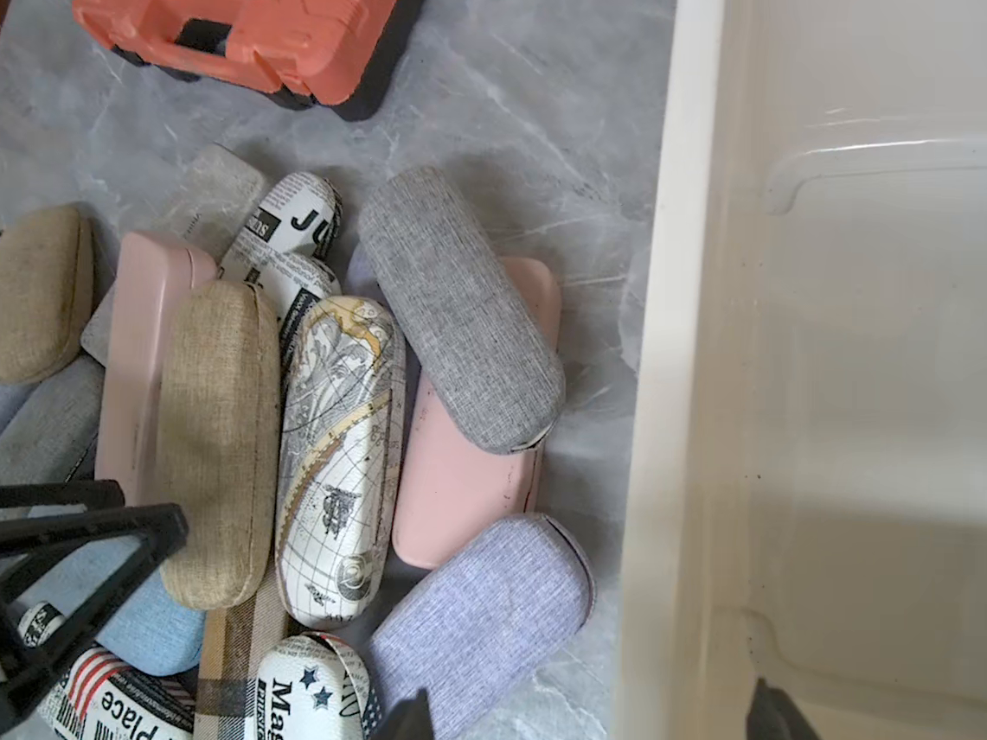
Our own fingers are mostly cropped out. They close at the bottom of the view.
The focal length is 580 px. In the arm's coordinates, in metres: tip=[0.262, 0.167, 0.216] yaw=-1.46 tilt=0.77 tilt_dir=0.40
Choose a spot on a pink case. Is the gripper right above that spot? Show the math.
Pink case: pixel (468, 486)
Spot straight below the gripper: (615, 693)
Error right in the picture ~ -0.107 m
Error up in the picture ~ 0.062 m
Picture right, in the arm's axes = (cos(yaw), sin(yaw)) = (cos(-1.46), sin(-1.46)) = (0.111, -0.994)
Picture up, in the arm's axes = (-sin(yaw), cos(yaw)) = (0.994, 0.111)
Move = error right * picture right + error up * picture up = -0.107 * (0.111, -0.994) + 0.062 * (0.994, 0.111) = (0.050, 0.113) m
Goal = tip + move = (0.262, 0.167) + (0.050, 0.113) = (0.312, 0.280) m
Distance to move = sqrt(0.050**2 + 0.113**2) = 0.124 m
Lined up (within 0.02 m)? 0.124 >= 0.02, so no
